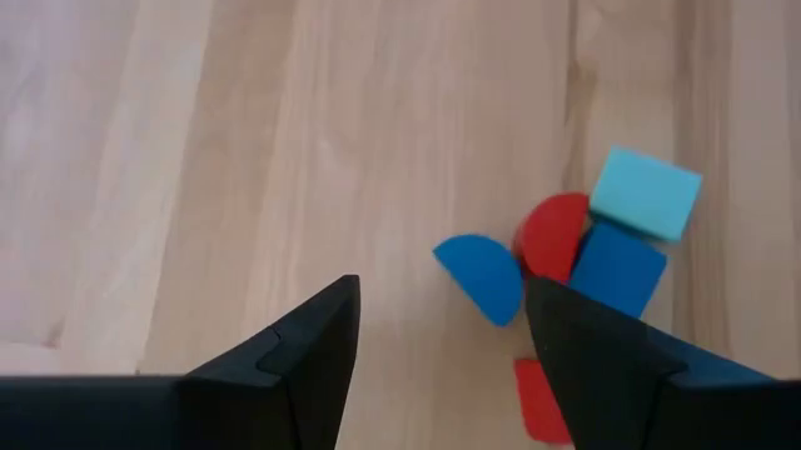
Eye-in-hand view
The correct sideways move for the gripper to avoid the red half-round block at (548, 231) is to the left.
As seen in the photo, from the blue half-round block at (477, 260) the gripper is off to the left.
